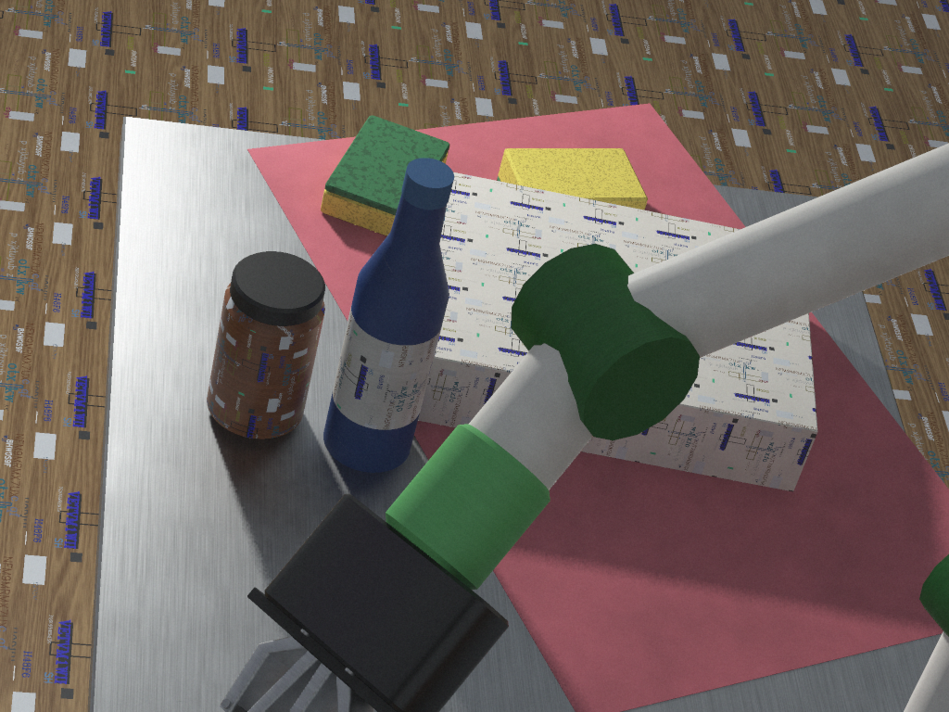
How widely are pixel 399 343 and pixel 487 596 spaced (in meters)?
0.172

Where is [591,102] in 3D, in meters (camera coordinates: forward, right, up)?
(3.584, 0.178, 0.385)

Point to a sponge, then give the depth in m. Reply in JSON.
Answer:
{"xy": [376, 173], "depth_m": 1.778}

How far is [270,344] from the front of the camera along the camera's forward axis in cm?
151.8

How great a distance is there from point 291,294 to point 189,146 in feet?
1.074

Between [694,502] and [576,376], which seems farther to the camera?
[694,502]

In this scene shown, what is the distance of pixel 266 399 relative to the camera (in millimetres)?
1549

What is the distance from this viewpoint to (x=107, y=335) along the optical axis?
298.0 cm

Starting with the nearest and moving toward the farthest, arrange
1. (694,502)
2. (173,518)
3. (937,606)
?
(937,606) < (173,518) < (694,502)

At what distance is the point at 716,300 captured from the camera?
3.499 ft

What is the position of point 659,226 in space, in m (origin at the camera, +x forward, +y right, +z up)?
(1.746, 0.137, 0.096)

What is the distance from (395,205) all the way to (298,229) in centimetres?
7.4

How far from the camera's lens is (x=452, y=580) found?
1.048m

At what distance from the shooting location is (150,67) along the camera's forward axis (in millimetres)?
3424

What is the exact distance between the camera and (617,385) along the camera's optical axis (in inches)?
41.82

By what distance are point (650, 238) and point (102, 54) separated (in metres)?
1.852

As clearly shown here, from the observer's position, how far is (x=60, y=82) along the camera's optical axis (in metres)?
3.354

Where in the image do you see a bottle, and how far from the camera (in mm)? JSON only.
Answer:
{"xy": [393, 330], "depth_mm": 1496}

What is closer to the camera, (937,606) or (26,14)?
(937,606)
